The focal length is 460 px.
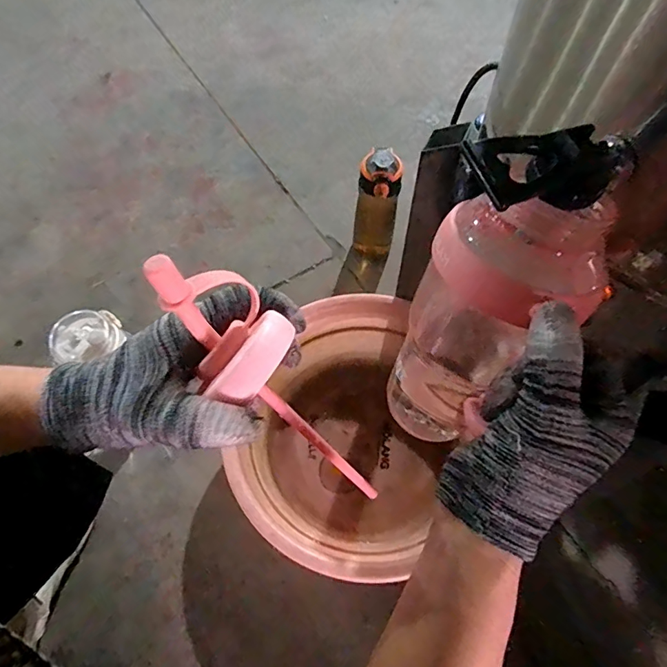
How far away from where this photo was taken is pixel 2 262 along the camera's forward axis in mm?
841

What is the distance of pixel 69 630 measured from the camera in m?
0.565

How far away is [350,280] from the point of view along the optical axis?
2.738 feet

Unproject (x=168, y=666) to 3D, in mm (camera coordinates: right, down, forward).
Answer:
(-202, 408, 557)

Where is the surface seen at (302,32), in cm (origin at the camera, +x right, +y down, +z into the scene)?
(-8.3, -80.1, 121.2)

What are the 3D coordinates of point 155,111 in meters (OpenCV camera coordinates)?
(-0.411, -0.511, 1.049)

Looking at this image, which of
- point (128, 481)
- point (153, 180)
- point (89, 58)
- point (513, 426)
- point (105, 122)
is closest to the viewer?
point (513, 426)

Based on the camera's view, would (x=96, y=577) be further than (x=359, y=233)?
No

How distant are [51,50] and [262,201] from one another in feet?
2.544

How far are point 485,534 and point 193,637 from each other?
0.522m

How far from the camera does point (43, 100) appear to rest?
108.4 centimetres

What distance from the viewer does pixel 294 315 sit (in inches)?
10.60

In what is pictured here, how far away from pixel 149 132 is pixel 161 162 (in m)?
0.112

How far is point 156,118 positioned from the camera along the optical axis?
1.032 meters

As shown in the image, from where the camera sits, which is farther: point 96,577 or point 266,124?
point 266,124

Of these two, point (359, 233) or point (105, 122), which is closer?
point (359, 233)

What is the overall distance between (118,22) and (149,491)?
48.67 inches

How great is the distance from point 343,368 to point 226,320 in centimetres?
46.4

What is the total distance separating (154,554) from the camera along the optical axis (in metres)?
0.613

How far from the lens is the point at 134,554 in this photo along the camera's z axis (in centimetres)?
61.2

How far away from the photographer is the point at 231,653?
56.6 cm

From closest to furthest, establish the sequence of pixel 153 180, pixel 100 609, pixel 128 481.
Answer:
pixel 100 609 < pixel 128 481 < pixel 153 180

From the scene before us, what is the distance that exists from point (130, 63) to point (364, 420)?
1.099 metres
